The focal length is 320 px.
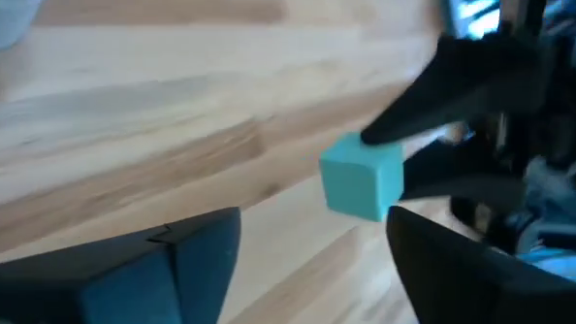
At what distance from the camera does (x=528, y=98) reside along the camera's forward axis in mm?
147

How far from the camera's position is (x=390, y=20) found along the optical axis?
540mm

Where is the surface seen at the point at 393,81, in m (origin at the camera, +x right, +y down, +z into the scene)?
(0.177, -0.135, 0.533)

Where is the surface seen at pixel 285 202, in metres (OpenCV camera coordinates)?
(-0.003, 0.044, 0.346)

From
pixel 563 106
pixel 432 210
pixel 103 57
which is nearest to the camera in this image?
pixel 563 106

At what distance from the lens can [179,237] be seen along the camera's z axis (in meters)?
0.08

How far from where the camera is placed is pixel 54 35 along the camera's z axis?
0.21 metres

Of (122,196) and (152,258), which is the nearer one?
(152,258)

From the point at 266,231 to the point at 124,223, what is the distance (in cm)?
13.9

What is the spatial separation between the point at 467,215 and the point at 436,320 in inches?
7.12

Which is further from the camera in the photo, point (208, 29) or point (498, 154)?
point (208, 29)

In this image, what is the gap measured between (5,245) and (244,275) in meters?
0.18

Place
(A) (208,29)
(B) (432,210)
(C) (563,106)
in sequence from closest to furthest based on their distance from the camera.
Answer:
(C) (563,106) → (A) (208,29) → (B) (432,210)

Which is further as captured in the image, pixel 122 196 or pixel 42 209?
pixel 122 196

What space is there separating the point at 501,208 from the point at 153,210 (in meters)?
0.24

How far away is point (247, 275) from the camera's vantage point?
305 millimetres

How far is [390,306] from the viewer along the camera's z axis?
0.49 meters

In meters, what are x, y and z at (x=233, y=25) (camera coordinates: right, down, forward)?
(-0.054, -0.134, 0.311)

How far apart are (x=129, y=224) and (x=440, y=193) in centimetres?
21.5

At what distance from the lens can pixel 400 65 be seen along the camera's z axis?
557 millimetres

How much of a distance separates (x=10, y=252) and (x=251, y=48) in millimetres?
258

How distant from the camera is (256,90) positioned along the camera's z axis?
1.073 ft

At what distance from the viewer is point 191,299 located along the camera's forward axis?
0.07 metres
